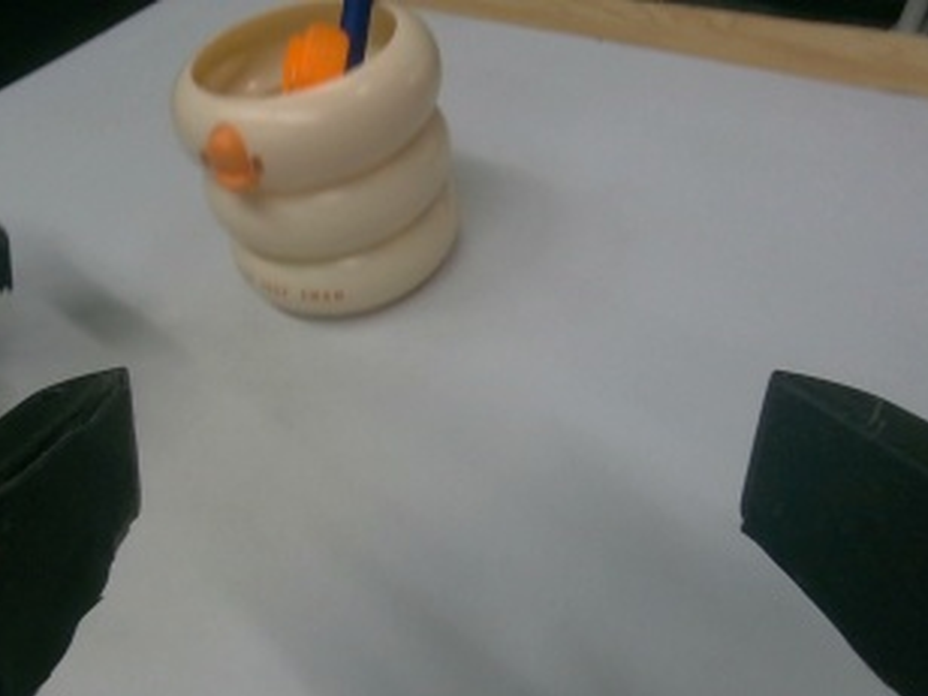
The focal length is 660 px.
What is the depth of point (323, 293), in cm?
26.2
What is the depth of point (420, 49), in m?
0.227
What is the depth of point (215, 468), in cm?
24.5
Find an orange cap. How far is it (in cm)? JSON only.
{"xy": [317, 46], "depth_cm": 21.6}
